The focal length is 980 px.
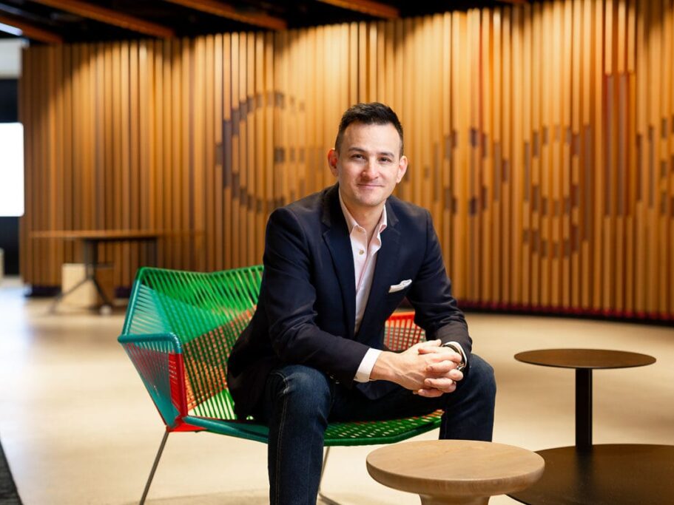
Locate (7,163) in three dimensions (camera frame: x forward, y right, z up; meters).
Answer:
(16.12, -5.42, 1.47)

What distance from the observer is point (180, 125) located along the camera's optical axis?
10.9 meters

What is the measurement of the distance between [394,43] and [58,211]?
14.6ft

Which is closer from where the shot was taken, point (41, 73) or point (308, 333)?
point (308, 333)

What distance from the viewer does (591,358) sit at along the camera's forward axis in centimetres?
316

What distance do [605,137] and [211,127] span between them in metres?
4.29

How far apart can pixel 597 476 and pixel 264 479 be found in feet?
5.06

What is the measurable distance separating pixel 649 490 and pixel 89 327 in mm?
6869

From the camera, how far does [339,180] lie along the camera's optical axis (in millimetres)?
2744

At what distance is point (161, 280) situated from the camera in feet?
11.4

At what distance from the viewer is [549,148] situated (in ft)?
29.8

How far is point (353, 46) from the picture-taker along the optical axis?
33.1ft

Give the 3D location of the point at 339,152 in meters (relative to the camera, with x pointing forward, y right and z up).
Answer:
(2.68, 0.01, 0.27)

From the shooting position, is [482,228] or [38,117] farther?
[38,117]

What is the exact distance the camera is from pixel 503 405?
5022 mm

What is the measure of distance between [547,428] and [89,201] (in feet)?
26.0

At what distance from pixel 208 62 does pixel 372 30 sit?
6.42 ft

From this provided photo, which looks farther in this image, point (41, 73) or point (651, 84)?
point (41, 73)

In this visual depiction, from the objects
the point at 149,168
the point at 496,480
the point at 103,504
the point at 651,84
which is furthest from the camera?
the point at 149,168

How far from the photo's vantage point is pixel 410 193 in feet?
32.5

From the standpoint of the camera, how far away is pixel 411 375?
243 cm

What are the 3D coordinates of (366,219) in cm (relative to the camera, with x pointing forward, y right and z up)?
(271, 8, 9)

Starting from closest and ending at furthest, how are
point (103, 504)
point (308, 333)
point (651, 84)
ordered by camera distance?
point (308, 333)
point (103, 504)
point (651, 84)
